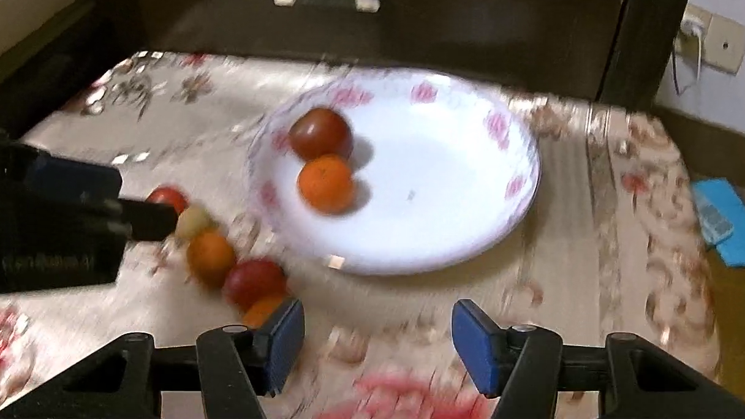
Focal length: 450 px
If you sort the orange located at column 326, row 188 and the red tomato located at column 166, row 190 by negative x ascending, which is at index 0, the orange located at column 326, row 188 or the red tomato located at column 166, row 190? the orange
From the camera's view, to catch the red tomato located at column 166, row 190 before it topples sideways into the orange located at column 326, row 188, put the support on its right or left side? right
